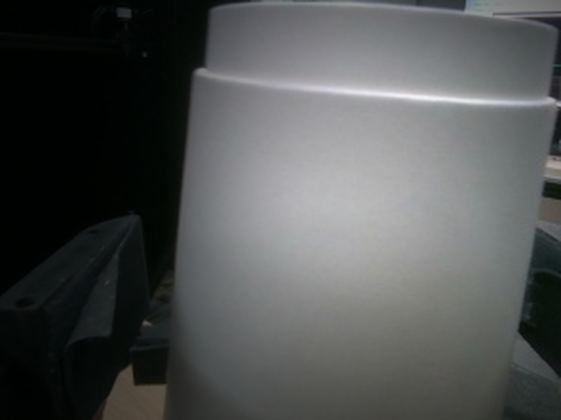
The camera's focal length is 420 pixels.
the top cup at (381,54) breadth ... 0.4 inches
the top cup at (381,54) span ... 2.2 inches
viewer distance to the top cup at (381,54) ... 2.2 inches
